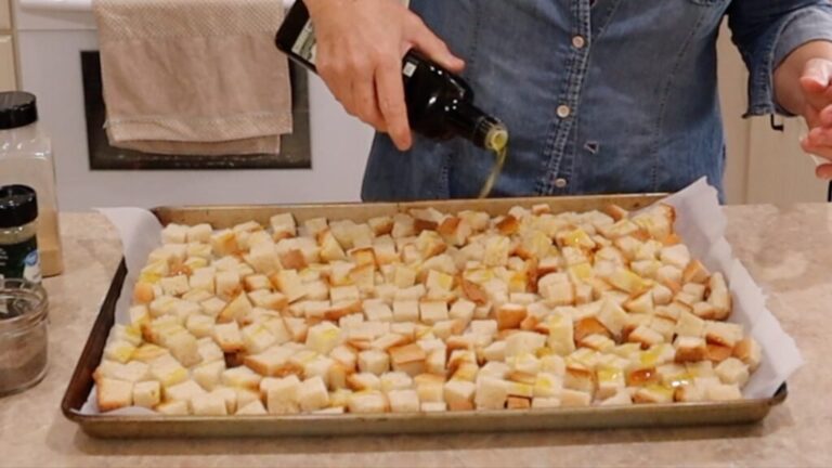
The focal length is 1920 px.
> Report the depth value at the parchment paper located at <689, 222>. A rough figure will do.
Estimated at 4 feet.
